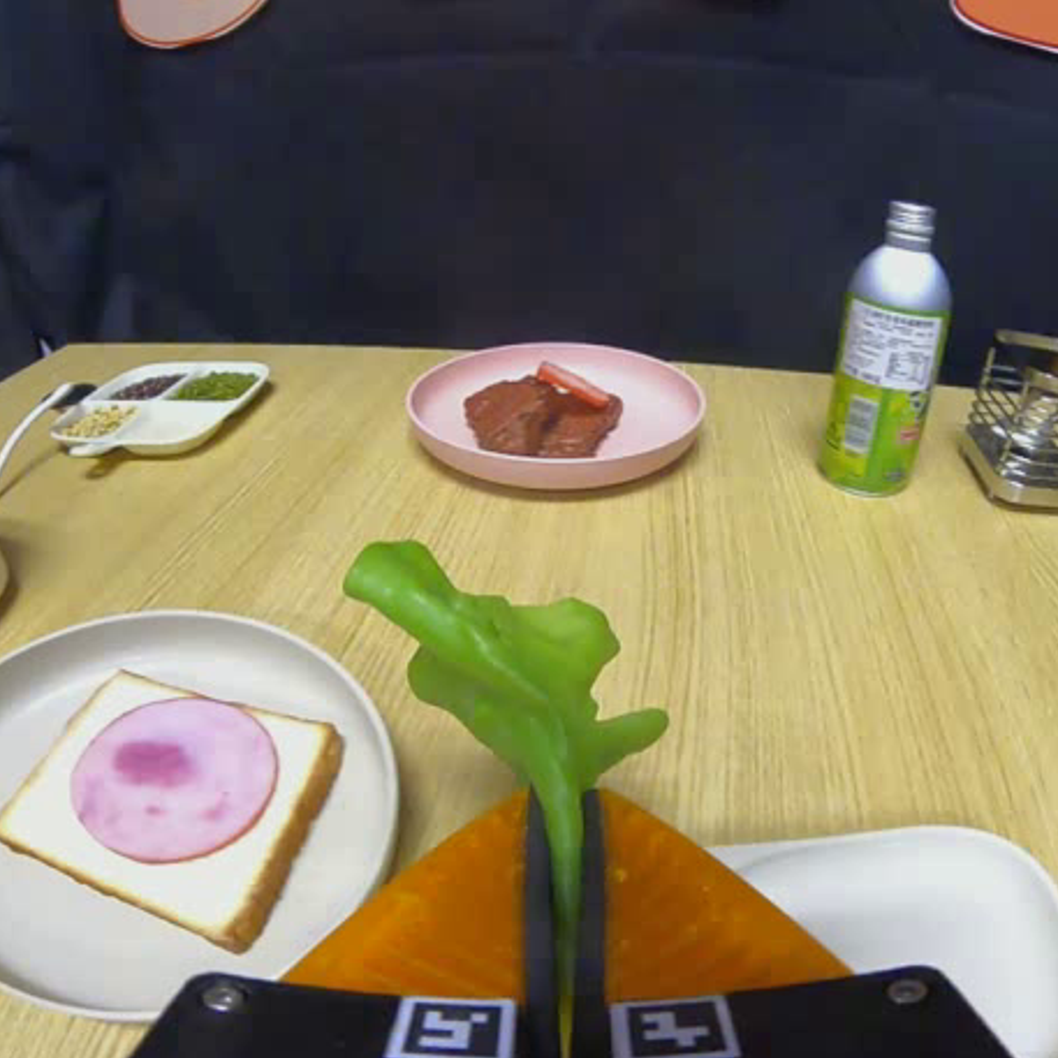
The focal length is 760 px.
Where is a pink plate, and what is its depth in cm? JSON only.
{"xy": [614, 466], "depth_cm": 45.7}
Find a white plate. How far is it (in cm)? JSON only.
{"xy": [70, 948], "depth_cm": 15.8}
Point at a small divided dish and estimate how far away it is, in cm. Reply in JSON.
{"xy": [151, 427], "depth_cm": 51.1}
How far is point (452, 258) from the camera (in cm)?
77.6
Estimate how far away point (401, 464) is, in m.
0.51
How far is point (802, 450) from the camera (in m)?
0.54
